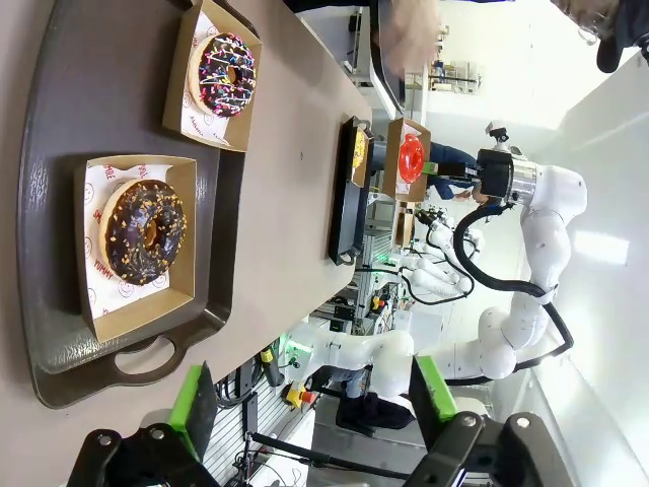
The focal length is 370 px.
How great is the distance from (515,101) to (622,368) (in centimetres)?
327.9

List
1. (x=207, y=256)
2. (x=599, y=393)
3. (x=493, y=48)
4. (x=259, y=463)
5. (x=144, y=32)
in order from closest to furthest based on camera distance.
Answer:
1. (x=144, y=32)
2. (x=207, y=256)
3. (x=259, y=463)
4. (x=599, y=393)
5. (x=493, y=48)

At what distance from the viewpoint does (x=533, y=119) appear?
3745 millimetres

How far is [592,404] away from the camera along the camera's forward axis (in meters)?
2.065

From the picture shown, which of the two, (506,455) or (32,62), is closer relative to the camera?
(506,455)

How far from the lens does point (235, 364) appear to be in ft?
1.794

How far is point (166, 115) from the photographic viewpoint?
0.312 metres

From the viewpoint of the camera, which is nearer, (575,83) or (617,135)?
(617,135)

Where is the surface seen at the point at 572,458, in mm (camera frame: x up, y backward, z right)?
(-1643, -2050, 1947)

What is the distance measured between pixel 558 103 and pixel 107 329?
474.9 centimetres

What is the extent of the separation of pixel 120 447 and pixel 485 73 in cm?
483.5

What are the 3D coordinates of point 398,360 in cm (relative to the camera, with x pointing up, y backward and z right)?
(-33.0, -102.9, 21.8)

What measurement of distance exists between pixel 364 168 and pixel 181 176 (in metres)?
0.737

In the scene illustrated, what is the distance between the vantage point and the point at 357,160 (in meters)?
0.923

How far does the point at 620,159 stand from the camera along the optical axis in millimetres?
2245

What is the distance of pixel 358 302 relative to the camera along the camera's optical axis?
2.686 m

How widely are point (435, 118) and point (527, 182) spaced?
4065 millimetres

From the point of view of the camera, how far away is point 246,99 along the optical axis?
1.267ft

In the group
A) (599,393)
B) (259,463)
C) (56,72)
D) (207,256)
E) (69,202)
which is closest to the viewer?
(56,72)

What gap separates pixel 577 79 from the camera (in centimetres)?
316.9

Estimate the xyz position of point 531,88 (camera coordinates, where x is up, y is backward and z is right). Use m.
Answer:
(1.921, -3.638, 2.511)

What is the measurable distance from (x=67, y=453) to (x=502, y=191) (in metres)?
0.742

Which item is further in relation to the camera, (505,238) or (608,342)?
(505,238)
